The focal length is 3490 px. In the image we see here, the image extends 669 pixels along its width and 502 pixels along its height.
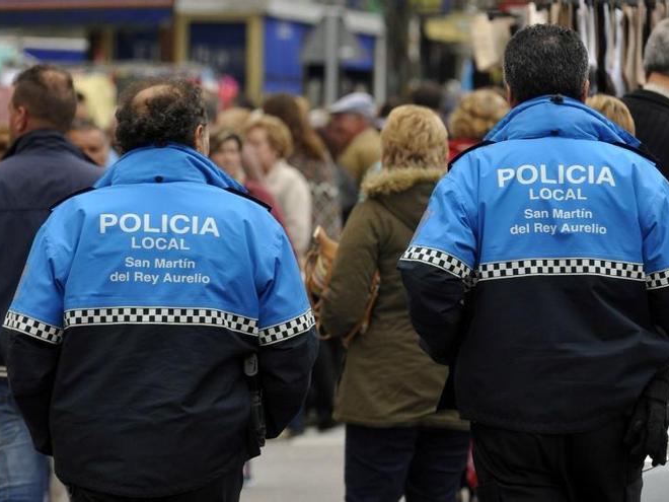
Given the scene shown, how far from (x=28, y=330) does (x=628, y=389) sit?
171cm

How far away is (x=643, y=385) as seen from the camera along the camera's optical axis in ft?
32.6

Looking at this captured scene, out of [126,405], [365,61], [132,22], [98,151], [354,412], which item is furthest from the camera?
[365,61]

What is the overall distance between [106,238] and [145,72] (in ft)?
91.6

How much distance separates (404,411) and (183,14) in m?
54.3

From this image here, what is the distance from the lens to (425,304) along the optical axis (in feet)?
33.0

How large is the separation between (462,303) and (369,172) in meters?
4.84

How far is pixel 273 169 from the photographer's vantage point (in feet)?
75.8

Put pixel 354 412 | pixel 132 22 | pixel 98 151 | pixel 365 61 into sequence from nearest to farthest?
pixel 354 412 → pixel 98 151 → pixel 132 22 → pixel 365 61

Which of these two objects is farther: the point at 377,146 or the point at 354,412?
the point at 377,146

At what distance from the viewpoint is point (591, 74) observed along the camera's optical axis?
16244 mm

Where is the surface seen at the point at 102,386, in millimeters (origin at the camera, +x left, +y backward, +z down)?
(629, -9472, 369)

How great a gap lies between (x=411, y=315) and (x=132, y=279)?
3.81ft

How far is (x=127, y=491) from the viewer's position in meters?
9.44

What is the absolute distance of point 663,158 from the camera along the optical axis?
44.1 feet

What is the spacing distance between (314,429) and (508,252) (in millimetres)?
14836

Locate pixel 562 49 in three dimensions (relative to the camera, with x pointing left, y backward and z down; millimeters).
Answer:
(-676, -10373, -599)

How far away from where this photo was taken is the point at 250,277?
9.67 m

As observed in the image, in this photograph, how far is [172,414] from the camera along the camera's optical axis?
943 centimetres

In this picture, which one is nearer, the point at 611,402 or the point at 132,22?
the point at 611,402

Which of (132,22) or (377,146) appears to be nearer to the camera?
(377,146)

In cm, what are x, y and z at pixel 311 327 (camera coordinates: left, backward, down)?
(7, -995, 22)

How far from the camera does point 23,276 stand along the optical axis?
9.85 meters
